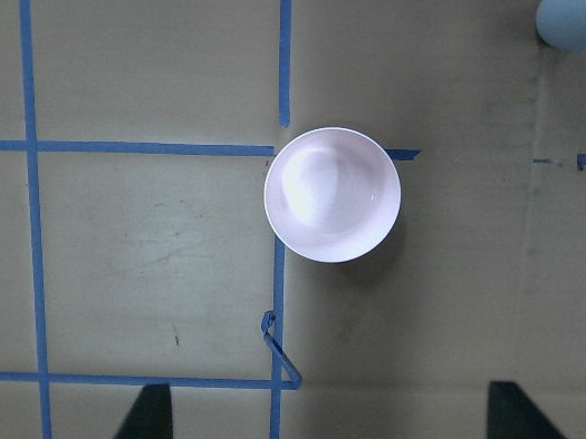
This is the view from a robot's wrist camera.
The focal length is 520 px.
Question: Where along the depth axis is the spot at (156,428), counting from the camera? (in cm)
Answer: About 13 centimeters from the camera.

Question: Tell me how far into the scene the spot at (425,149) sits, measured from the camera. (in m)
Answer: The spot at (425,149) sits about 0.49 meters away.

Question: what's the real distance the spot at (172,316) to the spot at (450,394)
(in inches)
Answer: The distance is about 12 inches.

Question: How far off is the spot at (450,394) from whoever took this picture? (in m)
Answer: It's 0.54 meters away.

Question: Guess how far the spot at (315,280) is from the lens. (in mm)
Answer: I'd estimate 513 millimeters.

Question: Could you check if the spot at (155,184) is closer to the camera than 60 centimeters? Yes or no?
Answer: Yes

